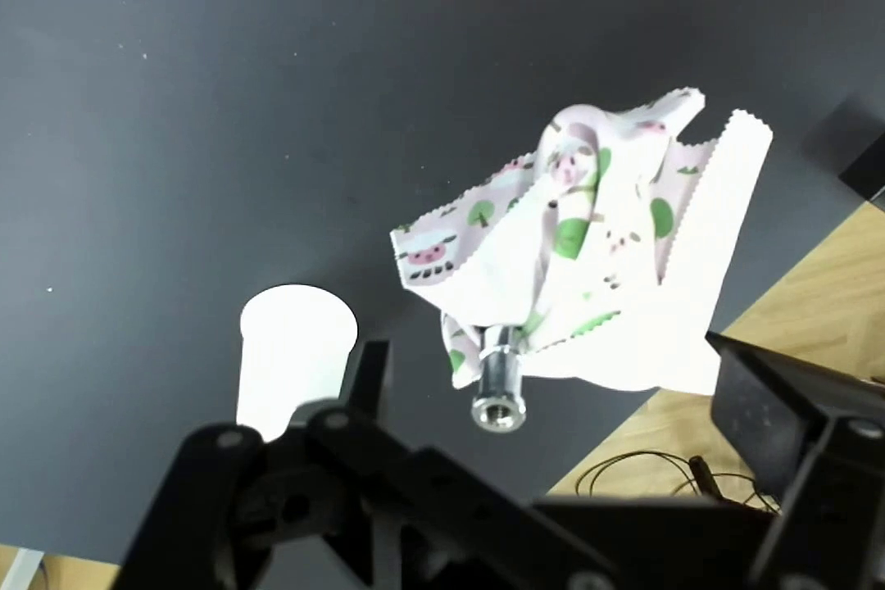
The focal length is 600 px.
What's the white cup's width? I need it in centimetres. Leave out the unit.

7.8

